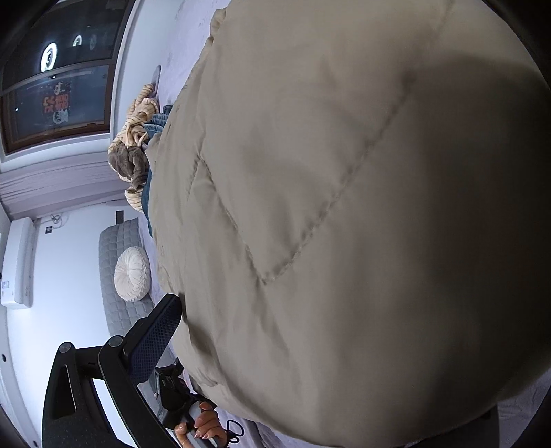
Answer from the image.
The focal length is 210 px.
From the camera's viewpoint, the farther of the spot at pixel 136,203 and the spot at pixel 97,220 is the spot at pixel 97,220.
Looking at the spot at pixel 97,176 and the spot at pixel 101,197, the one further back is the spot at pixel 101,197.
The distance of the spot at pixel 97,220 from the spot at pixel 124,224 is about 49 cm.
